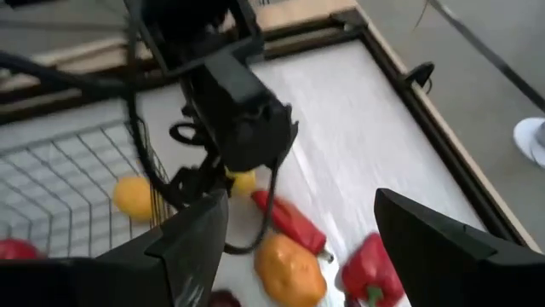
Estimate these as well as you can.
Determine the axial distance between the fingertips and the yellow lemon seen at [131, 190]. 23.6 centimetres along the approach axis.
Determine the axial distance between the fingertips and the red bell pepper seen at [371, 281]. 13.2 centimetres along the approach axis.
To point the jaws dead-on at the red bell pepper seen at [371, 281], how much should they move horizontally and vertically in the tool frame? The gripper should go 9.2 centimetres to the right and 17.4 centimetres down.
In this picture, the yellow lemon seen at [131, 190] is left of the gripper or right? I'm going with left.
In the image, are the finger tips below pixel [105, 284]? No.
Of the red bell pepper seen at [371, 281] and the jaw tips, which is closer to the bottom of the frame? The red bell pepper seen at [371, 281] is nearer the bottom of the frame than the jaw tips.
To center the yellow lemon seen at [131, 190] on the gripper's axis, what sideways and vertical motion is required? In the end effector's frame, pointing the fingers straight at the yellow lemon seen at [131, 190] calls for a shift of 20.7 centimetres to the left and 12.0 centimetres down.
